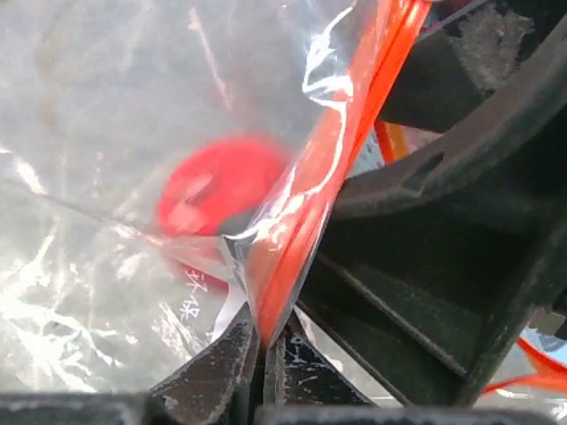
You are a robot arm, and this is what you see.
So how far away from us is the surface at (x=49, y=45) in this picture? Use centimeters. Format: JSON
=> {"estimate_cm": 39.5}
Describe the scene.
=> A close-up view shows clear, shiny plastic with an orange-red strip along its edge, bunched at the gripper at the bottom of the photo. A blurry round red shape shows through the plastic, and some white lettering is visible below it. A large black curved part fills much of the right side.
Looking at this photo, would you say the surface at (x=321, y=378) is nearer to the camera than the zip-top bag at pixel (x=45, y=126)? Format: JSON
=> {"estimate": true}
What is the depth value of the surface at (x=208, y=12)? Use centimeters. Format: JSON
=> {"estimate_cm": 42.9}
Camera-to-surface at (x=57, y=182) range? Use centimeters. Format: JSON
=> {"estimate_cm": 35.8}
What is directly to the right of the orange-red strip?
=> A black curved part
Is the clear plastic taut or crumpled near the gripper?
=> Creased and crumpled
